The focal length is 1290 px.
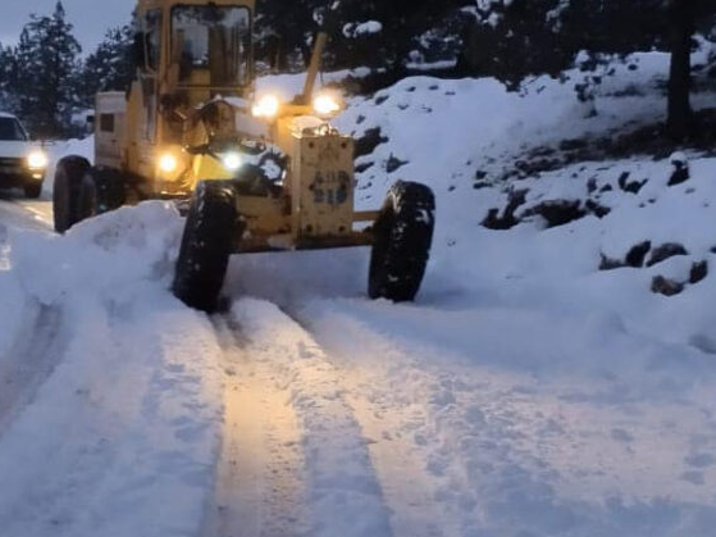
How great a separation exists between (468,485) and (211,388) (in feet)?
7.54

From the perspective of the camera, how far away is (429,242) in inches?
461

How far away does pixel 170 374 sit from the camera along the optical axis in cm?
839

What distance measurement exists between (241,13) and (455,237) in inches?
147

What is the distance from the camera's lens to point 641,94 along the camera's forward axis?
1912cm

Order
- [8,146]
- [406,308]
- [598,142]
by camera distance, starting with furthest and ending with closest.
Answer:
[8,146] → [598,142] → [406,308]

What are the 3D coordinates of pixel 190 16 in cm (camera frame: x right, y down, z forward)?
(-189, -284, 1445)

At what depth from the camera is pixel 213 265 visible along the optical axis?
11.1m

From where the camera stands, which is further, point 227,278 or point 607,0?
point 607,0

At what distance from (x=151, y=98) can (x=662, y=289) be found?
6.35 metres

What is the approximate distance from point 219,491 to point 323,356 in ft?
10.2

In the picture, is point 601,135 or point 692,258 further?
point 601,135

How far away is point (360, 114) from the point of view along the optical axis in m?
23.2

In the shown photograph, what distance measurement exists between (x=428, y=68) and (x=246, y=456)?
23.9m

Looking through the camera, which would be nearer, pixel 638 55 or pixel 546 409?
pixel 546 409

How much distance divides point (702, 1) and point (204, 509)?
11.1 meters

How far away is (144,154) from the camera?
1516 centimetres

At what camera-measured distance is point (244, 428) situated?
24.1ft

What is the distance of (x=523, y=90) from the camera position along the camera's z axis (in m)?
20.2

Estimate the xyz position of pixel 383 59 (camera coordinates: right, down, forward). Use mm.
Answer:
(547, -4467, 27506)

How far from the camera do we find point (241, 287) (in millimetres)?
12573

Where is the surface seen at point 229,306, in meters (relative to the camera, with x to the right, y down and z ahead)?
(-1.15, 0.35, 11.59)

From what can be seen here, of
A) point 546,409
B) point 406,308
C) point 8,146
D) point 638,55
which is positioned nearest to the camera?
point 546,409
